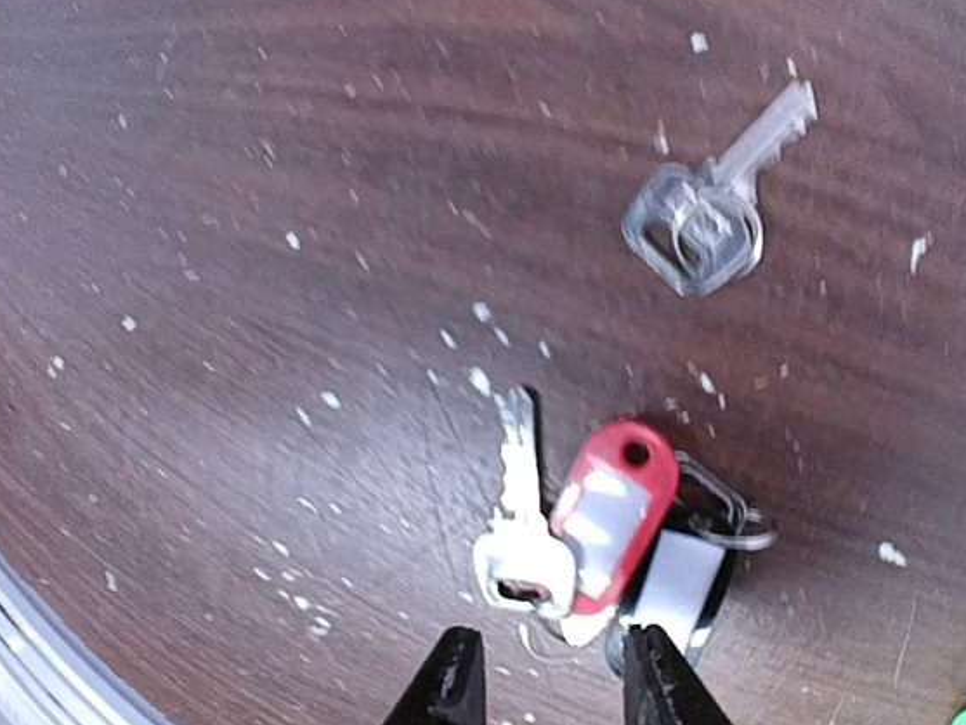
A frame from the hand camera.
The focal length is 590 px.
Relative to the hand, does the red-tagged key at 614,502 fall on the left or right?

Right!

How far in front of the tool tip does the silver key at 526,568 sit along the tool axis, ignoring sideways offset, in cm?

3.4 cm along the approach axis.

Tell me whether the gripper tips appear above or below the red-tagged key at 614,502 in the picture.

The gripper tips appear below the red-tagged key at 614,502 in the picture.

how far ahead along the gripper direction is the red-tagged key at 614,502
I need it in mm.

Close to 36 mm.

